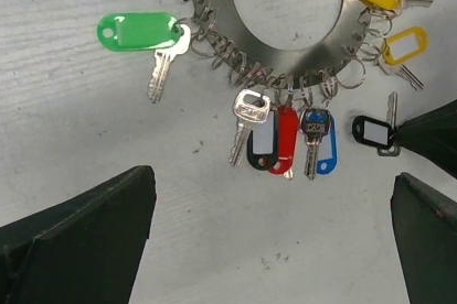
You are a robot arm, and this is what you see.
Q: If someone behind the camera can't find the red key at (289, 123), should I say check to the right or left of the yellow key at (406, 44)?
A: Left.
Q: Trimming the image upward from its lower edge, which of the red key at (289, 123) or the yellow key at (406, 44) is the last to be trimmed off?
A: The yellow key.
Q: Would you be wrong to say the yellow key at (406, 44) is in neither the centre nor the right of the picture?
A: Yes.
